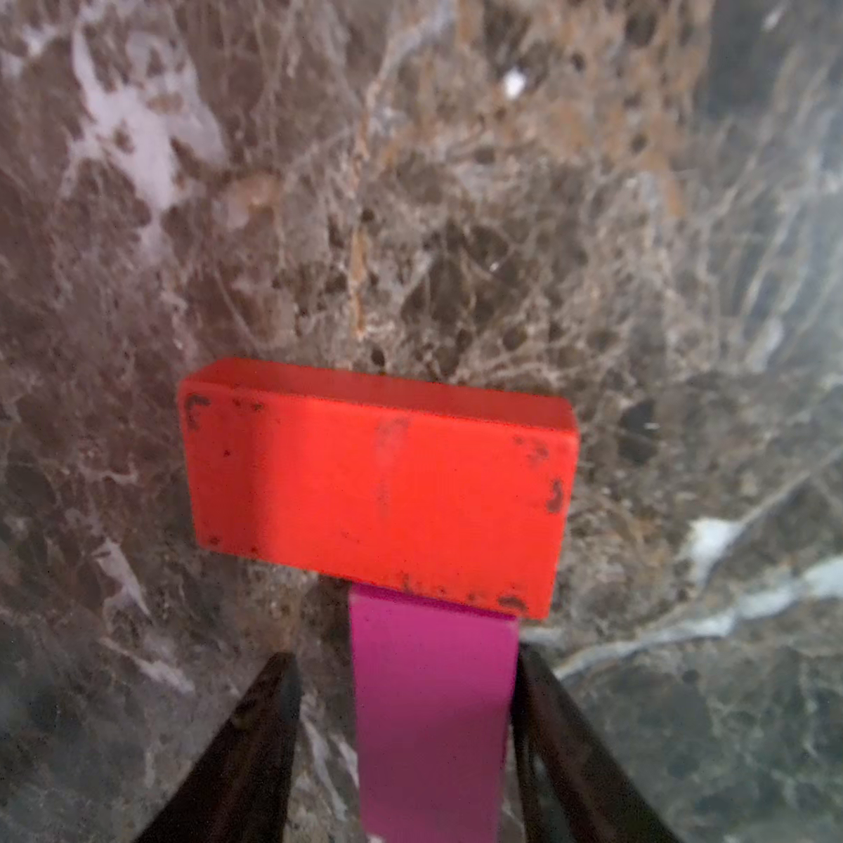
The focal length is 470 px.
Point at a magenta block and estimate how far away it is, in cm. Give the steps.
Pixel: (434, 715)
Opposite edges: (355, 714), (509, 714)
Size in pixels = 509 - 355 = 154 px
Actual size ≈ 2.8 cm
Depth = focal length × actual size / size in pixels = 470 × 2.8 / 154 = 8.5 cm
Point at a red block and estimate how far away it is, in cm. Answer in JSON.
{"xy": [375, 489], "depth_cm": 7.4}
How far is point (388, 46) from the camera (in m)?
0.066
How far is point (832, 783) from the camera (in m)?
0.088
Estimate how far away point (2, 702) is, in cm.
14.8
